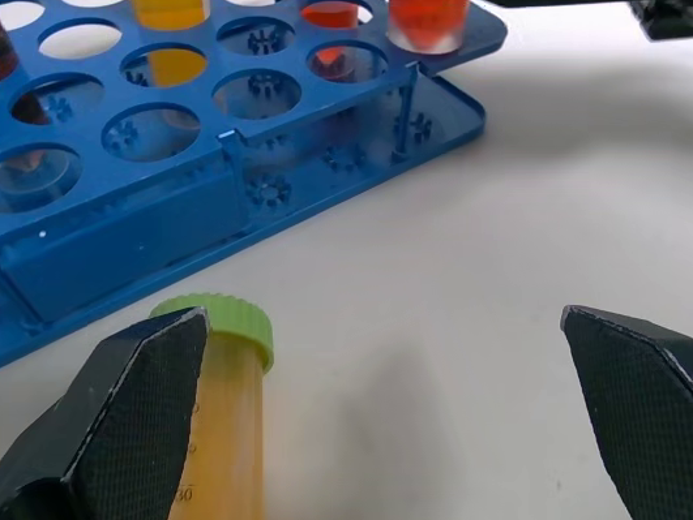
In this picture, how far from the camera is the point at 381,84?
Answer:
17.3 centimeters
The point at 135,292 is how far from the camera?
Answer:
16.4 centimeters
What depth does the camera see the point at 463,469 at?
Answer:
13.3 centimeters
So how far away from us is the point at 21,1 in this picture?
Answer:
20.0 centimeters
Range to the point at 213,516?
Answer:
10.0 centimeters
